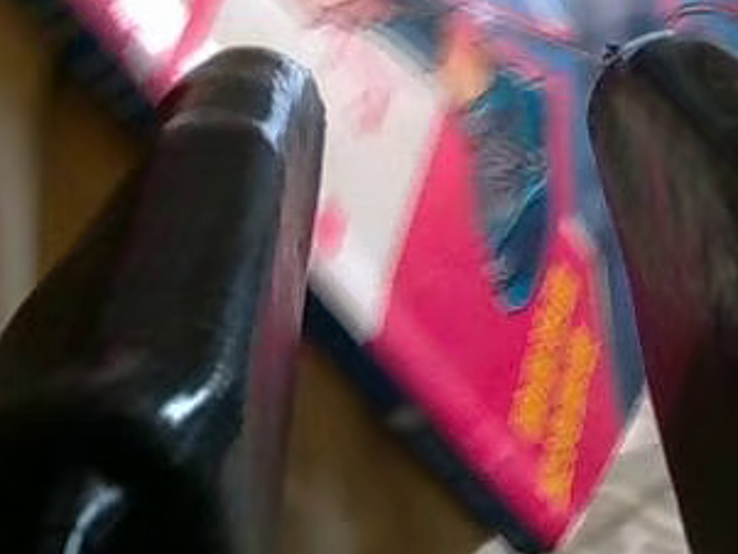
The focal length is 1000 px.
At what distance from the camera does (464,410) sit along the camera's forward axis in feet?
0.531

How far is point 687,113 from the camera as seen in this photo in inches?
3.08

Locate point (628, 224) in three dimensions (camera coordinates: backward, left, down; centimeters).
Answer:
(-9.5, -2.5, -0.5)

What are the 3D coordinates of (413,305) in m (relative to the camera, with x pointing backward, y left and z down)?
(-0.156, -0.007, 0.004)

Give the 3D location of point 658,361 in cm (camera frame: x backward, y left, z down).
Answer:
(-8.9, -2.6, 0.8)

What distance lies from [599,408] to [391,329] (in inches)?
1.95

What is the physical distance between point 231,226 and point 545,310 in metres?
0.115

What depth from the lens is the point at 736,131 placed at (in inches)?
2.86

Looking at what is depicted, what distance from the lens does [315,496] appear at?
0.511ft

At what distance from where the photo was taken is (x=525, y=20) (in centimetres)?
17.9

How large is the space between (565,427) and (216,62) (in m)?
0.104

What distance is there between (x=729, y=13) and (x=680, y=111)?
156 millimetres

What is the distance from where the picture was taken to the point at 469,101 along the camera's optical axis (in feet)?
0.551

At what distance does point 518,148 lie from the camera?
17.4cm

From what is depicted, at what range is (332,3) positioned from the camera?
0.150 metres

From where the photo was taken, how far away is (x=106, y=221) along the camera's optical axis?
0.225 feet
